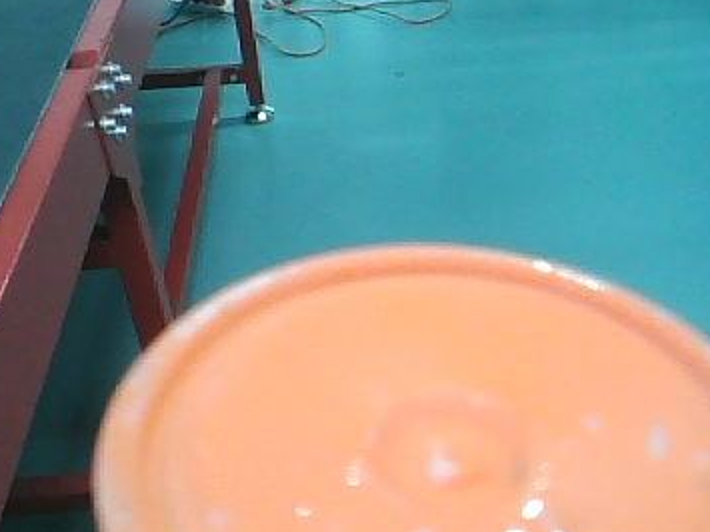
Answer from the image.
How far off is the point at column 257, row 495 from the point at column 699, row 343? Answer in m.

0.04 m

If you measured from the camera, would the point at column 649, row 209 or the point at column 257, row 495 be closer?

The point at column 257, row 495

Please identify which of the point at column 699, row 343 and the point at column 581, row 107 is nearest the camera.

The point at column 699, row 343

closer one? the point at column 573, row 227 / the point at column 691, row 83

The point at column 573, row 227

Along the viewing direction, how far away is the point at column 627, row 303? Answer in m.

0.10 m

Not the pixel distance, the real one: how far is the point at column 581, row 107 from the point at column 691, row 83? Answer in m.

0.31 m

